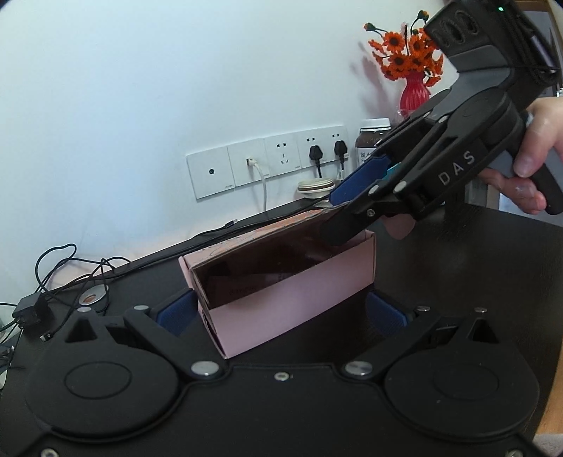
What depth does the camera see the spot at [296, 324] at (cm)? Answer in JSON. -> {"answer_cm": 22.7}
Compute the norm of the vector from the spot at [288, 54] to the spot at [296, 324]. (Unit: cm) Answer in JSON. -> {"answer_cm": 59.4}
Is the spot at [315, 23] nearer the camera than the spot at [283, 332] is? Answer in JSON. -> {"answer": false}
